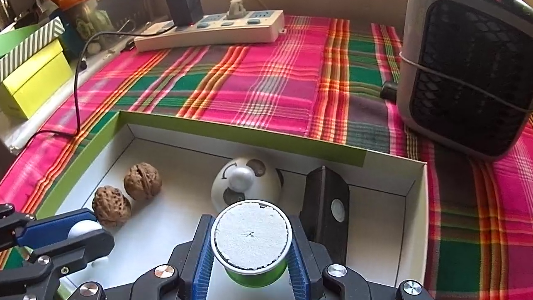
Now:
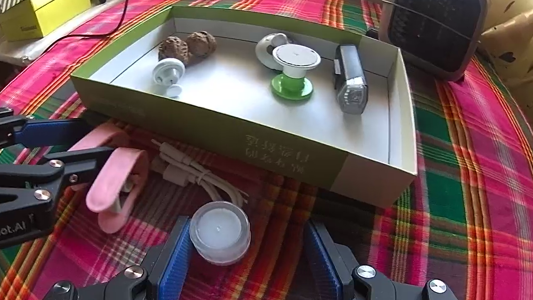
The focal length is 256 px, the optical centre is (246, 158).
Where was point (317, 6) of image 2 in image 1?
[316, 53]
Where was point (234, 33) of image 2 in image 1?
[194, 146]
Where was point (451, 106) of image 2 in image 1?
[490, 217]
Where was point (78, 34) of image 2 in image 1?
[50, 128]
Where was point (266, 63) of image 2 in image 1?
hidden
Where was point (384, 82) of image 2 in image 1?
[401, 205]
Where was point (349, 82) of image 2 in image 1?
hidden
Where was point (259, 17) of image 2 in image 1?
[216, 129]
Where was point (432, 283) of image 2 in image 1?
on the gripper
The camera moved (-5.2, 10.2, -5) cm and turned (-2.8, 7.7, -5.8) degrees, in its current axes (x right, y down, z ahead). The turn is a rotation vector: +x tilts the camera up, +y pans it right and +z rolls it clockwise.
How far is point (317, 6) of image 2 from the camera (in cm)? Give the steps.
In image 1: (316, 53)
Lens distortion: too large to triangulate
Estimated depth: about 33.7 cm
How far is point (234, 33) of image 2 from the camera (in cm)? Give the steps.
In image 1: (194, 146)
Lens distortion: too large to triangulate
Estimated depth: about 23.7 cm
